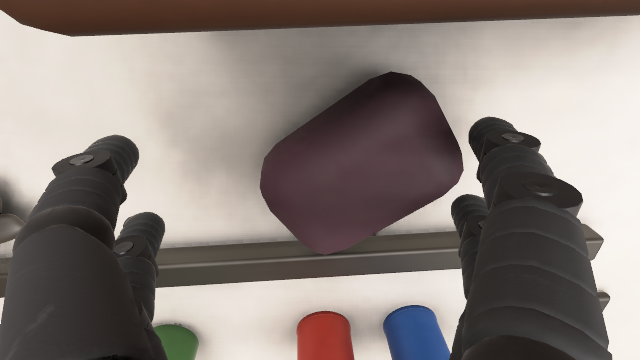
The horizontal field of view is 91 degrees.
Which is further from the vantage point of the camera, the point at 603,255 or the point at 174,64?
the point at 603,255

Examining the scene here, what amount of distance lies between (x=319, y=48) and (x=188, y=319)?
21.6 centimetres

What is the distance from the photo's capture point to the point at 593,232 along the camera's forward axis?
0.202 m

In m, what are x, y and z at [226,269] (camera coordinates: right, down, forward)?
(-0.057, 0.055, 0.191)

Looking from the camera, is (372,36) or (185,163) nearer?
(372,36)

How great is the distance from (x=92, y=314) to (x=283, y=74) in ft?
0.424

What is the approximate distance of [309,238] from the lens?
0.146 meters

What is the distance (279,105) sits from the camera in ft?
0.530

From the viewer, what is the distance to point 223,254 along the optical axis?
19.4cm

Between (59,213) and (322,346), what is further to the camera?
(322,346)

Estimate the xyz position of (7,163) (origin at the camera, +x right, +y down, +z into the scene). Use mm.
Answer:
(-169, -9, 169)

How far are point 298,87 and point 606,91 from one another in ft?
0.539

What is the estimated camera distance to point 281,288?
0.228 m

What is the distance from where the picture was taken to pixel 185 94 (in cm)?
15.6

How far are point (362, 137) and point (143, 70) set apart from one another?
4.35 inches

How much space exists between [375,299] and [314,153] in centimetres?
15.7

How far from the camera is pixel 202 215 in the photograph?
0.193 metres

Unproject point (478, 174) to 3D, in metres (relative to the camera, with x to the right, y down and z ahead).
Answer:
(0.057, -0.002, 0.112)

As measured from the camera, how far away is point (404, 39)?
5.87 inches

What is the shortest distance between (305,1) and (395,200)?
0.318 feet

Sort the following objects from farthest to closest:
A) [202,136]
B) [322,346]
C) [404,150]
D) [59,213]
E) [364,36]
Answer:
[322,346], [202,136], [364,36], [404,150], [59,213]

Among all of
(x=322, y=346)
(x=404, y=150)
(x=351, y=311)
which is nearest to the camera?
(x=404, y=150)

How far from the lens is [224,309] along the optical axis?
9.27 inches
